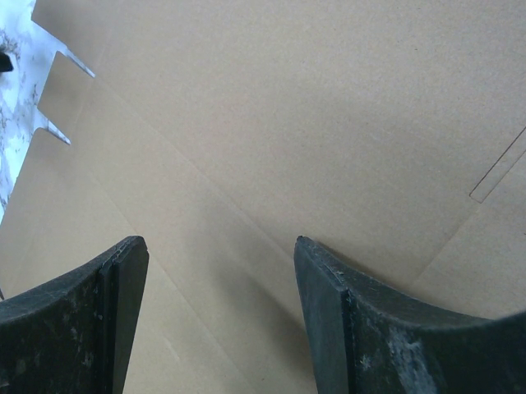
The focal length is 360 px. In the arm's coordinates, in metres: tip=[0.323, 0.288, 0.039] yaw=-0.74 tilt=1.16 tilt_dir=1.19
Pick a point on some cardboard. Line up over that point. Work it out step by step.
Cardboard: at (274, 122)
Spot straight below the gripper: (255, 245)
Gap right in the image ≈ 0.015 m
Gap up in the image ≈ 0.057 m
Image right, in the arm's axes = (cos(yaw), sin(yaw)) = (cos(-0.74), sin(-0.74)) = (0.738, -0.674)
Image up, in the arm's axes = (-sin(yaw), cos(yaw)) = (0.674, 0.738)
Move = gap right × image right + gap up × image up = 0.015 × (0.738, -0.674) + 0.057 × (0.674, 0.738) = (0.049, 0.032) m
New position = tip + move = (0.323, 0.288) + (0.049, 0.032) = (0.372, 0.320) m
Distance to move = √(0.049² + 0.032²) = 0.059 m
Lined up to begin with (within 0.02 m)? 0.059 ≥ 0.02, so no
